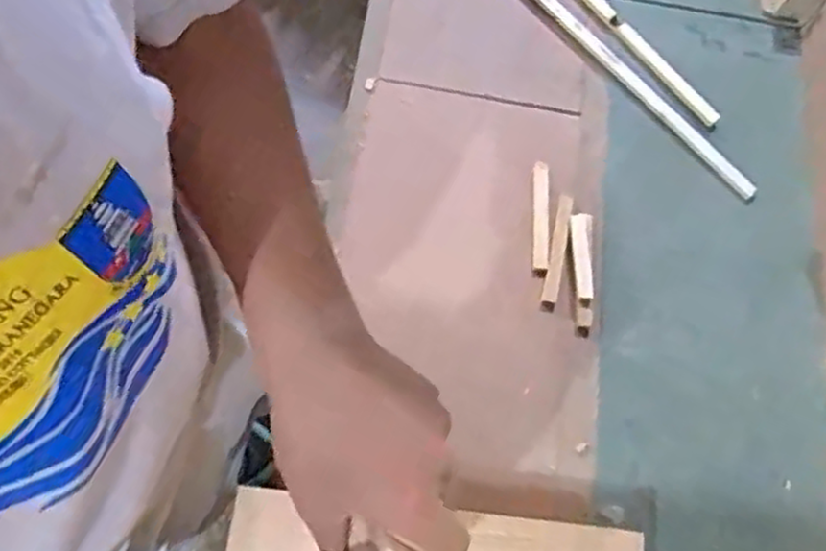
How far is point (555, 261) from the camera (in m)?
0.660
